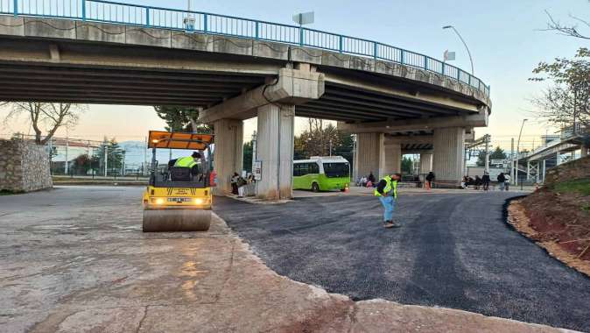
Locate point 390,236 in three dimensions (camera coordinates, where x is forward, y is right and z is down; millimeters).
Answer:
(9891, 2397, 1741)

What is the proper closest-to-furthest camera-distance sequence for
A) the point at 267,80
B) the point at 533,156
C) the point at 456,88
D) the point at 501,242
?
the point at 501,242
the point at 267,80
the point at 456,88
the point at 533,156

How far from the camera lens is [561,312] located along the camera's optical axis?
15.9ft

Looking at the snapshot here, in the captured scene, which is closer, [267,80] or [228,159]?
[267,80]

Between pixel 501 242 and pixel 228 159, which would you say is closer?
pixel 501 242

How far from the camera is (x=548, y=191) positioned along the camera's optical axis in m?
14.4

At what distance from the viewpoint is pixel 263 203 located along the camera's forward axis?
19562 millimetres

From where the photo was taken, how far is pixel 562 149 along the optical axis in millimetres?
52469

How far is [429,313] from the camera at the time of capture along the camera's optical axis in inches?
188

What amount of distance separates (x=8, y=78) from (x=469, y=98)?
28.9 m

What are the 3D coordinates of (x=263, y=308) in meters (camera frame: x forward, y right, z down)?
(4.90, -0.39, 1.76)

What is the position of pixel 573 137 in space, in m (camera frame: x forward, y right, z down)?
(14.17, 9.99, -1.05)

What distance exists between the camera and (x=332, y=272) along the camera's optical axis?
261 inches

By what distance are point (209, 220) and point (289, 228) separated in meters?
2.34

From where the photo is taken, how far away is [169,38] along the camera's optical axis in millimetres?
16453

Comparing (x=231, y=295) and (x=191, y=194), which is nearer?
(x=231, y=295)

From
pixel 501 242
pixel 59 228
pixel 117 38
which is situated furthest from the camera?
pixel 117 38

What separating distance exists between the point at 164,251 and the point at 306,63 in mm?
13700

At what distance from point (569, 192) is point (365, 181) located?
2685 cm

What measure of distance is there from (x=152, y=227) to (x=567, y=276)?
9.05 m

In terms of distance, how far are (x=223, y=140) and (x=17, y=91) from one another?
1226 cm

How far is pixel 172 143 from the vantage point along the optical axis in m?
11.5

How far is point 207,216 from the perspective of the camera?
10.5 metres
